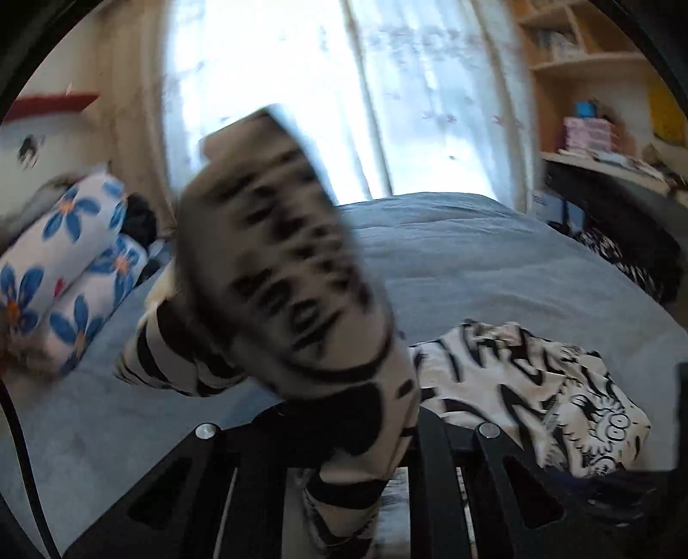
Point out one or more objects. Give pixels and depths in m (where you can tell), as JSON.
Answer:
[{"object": "grey bedspread", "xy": [452, 258], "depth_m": 0.570}, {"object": "bright curtained window", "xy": [300, 86]}, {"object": "garment", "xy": [537, 396]}]

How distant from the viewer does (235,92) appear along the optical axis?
3.083 ft

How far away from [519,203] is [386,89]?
0.85 meters

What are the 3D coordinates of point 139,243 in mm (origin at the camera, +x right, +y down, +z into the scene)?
(-829, -202, 835)

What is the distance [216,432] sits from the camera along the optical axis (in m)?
0.06

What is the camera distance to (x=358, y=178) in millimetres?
1156

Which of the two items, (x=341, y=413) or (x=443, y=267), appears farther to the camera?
(x=443, y=267)

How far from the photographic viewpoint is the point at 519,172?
100.8 cm

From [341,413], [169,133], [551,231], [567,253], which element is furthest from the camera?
[169,133]

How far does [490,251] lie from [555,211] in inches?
30.65

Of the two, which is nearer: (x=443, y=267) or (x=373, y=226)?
(x=443, y=267)

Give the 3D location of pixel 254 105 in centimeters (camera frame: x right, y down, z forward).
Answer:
(-42.3, -89.5, 98.5)

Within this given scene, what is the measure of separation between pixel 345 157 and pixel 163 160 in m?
0.91

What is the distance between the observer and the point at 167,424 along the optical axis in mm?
273

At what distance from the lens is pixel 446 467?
0.169 ft

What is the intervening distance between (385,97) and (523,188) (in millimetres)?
815

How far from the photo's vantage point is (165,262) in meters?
0.89

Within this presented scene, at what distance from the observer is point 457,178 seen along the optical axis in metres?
1.14
